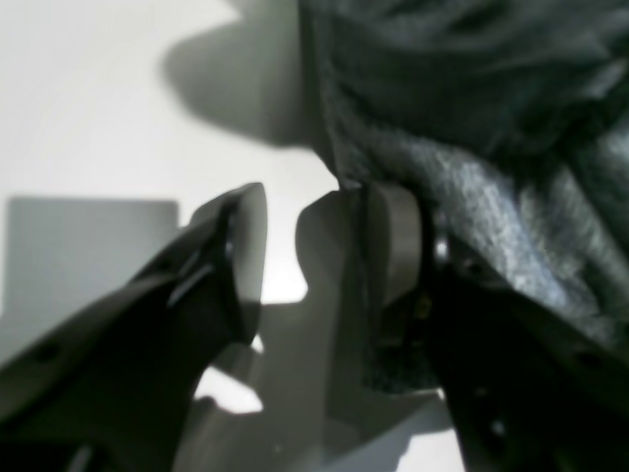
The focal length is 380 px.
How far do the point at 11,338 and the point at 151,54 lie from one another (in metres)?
0.10

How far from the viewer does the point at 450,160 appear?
10.6 cm

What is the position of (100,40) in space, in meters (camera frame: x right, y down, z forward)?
(-0.069, -0.063, 0.124)

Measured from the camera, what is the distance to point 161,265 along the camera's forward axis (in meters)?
0.08

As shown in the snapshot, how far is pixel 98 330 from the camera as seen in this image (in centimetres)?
6.2

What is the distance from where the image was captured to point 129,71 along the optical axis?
0.412 feet

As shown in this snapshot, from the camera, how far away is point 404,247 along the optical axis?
8.5cm

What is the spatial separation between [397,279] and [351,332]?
53 millimetres

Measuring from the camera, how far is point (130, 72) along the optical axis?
126mm

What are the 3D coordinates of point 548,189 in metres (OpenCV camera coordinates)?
(0.072, -0.014, 0.113)

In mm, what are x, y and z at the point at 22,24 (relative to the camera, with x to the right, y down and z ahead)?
(-90, -65, 118)

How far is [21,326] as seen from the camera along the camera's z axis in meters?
0.11

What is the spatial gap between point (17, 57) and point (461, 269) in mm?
142

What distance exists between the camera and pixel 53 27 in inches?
4.75

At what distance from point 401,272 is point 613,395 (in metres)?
0.04

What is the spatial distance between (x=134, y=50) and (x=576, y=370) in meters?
0.15

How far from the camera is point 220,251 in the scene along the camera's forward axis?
0.290 feet
